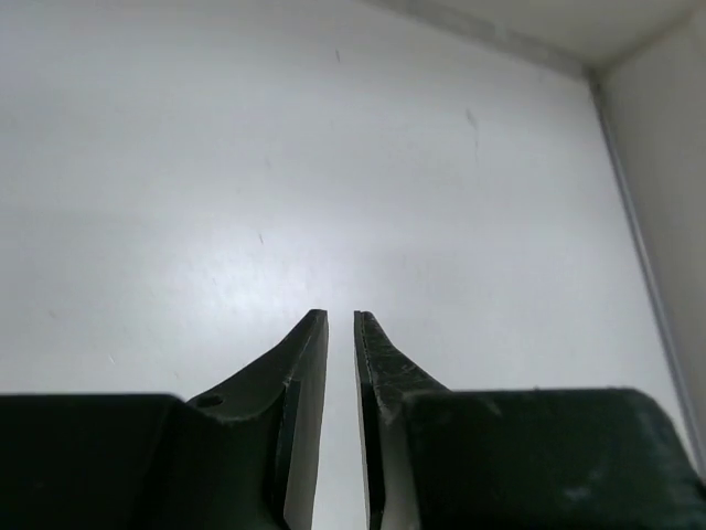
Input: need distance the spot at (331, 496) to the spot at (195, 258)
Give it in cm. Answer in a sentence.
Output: The 3D distance between the spot at (331, 496) and the spot at (195, 258) comes to 19.3 cm.
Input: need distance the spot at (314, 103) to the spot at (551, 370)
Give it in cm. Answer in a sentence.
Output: The 3D distance between the spot at (314, 103) and the spot at (551, 370) comes to 35.1 cm.
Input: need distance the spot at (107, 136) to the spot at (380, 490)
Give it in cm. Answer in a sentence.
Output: The 3D distance between the spot at (107, 136) and the spot at (380, 490) comes to 32.0 cm.
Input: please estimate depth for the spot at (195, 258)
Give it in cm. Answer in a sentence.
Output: Seen from the camera, the spot at (195, 258) lies at a depth of 30.5 cm.
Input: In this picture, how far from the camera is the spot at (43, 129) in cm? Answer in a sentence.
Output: Relative to the camera, the spot at (43, 129) sits at a depth of 28.1 cm.
